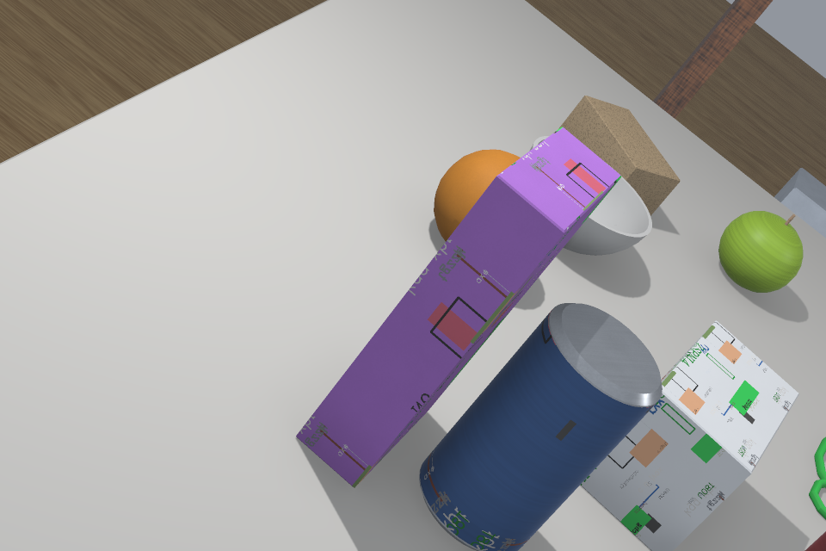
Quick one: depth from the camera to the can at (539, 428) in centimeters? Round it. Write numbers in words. sixty-nine centimetres
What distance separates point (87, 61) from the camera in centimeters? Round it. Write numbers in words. two hundred forty-eight centimetres
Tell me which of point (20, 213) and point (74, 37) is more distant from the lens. point (74, 37)
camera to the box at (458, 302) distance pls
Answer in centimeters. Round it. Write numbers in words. sixty-six centimetres
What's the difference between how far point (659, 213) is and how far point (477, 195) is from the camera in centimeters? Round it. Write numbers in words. twenty-nine centimetres
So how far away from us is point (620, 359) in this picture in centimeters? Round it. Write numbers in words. seventy centimetres
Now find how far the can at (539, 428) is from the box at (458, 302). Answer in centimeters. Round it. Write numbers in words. eight centimetres
